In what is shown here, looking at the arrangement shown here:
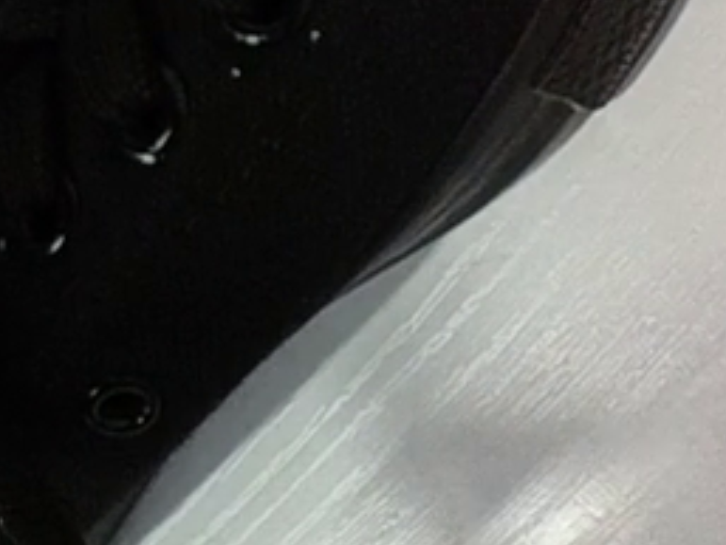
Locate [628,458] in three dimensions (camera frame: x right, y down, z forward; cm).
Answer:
(3.3, 2.3, 11.8)

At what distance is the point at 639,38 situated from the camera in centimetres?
10.3

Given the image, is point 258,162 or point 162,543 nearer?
point 258,162

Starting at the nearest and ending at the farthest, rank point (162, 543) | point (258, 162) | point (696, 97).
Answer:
point (258, 162) → point (696, 97) → point (162, 543)

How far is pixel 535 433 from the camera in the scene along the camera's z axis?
12.3cm

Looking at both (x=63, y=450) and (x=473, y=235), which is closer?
(x=63, y=450)

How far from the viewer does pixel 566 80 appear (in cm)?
9.9

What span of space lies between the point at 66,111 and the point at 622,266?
0.223 feet

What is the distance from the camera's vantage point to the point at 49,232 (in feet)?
0.312

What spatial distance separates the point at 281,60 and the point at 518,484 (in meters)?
0.066

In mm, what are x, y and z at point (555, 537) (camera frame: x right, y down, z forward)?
(25, 34, 122)

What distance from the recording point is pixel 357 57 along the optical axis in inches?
3.40

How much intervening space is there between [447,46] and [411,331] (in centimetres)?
5.1

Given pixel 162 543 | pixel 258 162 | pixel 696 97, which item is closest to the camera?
pixel 258 162

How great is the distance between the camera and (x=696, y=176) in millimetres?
113

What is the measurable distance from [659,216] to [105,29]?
0.068 meters

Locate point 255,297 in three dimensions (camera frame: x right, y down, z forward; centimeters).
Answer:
(-1.1, 0.3, 9.6)

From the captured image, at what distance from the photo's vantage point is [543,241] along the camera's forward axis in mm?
122

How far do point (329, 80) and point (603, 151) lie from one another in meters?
0.045

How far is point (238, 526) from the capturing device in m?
0.143

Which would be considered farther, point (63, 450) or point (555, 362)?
point (555, 362)

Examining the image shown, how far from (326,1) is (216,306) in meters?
0.032

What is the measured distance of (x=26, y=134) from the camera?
9.4 cm
